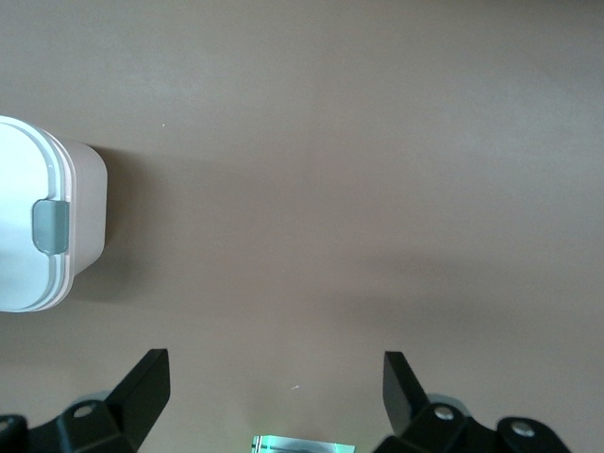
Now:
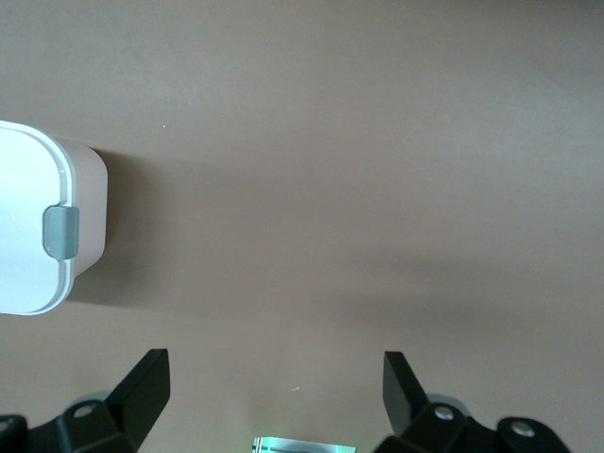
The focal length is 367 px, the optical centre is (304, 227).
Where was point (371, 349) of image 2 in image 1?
[371, 349]
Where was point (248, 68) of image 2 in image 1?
[248, 66]
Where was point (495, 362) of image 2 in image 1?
[495, 361]
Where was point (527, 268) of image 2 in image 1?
[526, 267]
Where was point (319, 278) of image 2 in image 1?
[318, 277]
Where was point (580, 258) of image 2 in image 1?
[580, 256]
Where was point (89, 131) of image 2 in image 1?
[88, 130]
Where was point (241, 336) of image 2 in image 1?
[240, 335]
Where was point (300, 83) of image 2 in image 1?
[300, 82]
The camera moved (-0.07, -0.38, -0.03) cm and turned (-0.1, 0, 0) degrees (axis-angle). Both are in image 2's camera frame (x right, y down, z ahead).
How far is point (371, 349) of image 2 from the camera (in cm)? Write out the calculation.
Match in image 1: (371, 349)
Lens distortion: small
With the camera's turn undone = (371, 349) rotated by (0.1, 0, 0) degrees = (371, 348)
Shift in y = 348 - 349 = -1 px, too small to triangulate
Depth ≈ 64.1 cm
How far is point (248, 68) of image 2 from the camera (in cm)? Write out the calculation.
Match in image 1: (248, 66)
Lens distortion: small
With the camera's turn undone = (248, 66) rotated by (0.1, 0, 0) degrees = (248, 65)
Shift in y = 65 - 68 = -3 px, too small to triangulate
Depth ≈ 54.5 cm
